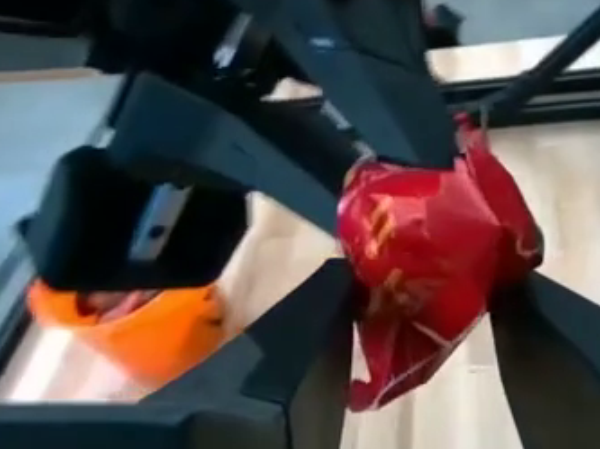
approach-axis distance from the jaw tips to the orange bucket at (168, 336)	311 millimetres
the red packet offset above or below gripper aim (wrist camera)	15 millimetres up
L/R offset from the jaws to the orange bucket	179 millimetres to the left
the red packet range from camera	93 millimetres
